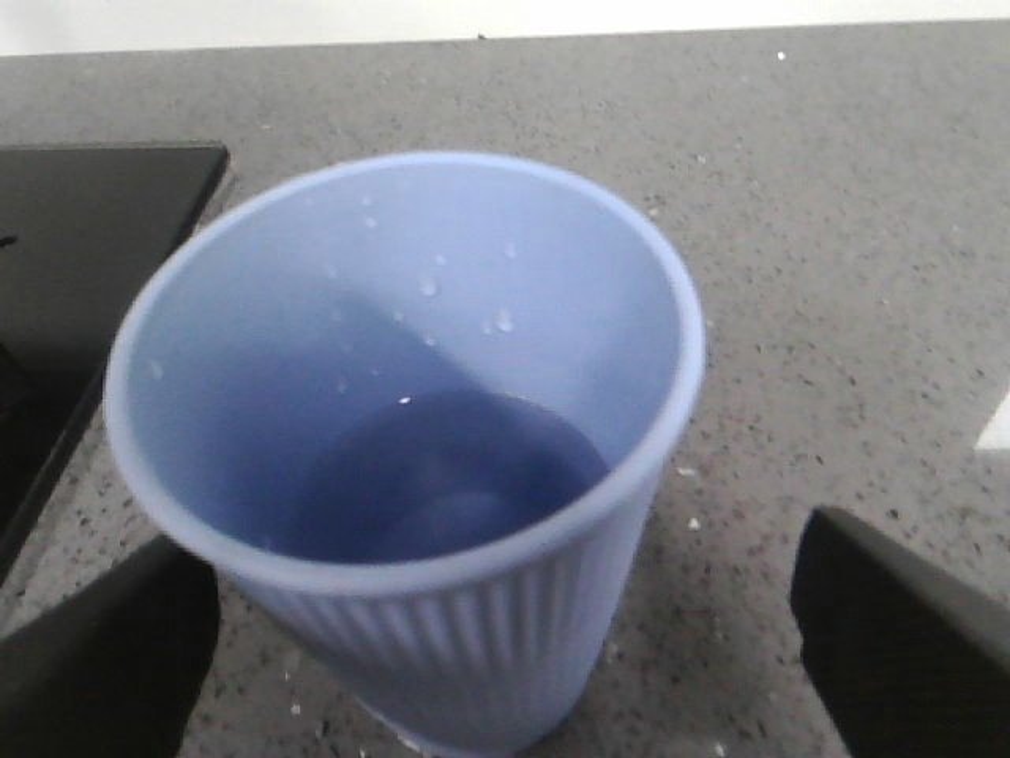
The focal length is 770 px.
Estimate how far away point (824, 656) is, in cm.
10.9
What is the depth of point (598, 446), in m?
0.156
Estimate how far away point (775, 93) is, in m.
0.355
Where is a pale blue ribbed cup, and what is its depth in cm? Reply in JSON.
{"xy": [493, 272], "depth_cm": 15.1}
